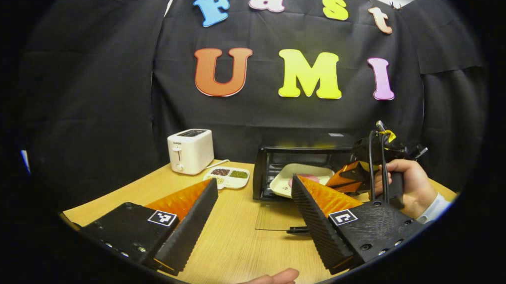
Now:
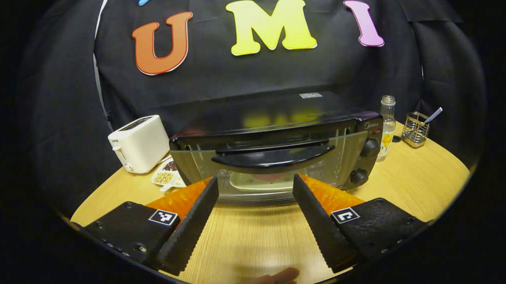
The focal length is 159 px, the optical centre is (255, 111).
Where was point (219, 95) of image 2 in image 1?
[262, 124]
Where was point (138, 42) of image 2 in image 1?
[200, 63]
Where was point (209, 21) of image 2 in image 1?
[264, 62]
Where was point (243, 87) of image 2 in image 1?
[282, 121]
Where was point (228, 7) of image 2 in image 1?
[280, 53]
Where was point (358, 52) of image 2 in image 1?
[371, 104]
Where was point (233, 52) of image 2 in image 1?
[279, 93]
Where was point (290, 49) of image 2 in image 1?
[321, 97]
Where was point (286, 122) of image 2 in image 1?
[325, 148]
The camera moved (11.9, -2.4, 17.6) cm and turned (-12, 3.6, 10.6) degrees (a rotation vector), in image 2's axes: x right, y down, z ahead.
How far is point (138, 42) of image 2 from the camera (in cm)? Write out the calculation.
Match in image 1: (200, 63)
Lens distortion: too large to triangulate
Depth by eye ≈ 49.8 cm
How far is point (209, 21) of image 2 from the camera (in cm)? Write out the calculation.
Match in image 1: (264, 62)
Lens distortion: too large to triangulate
Depth by eye ≈ 51.9 cm
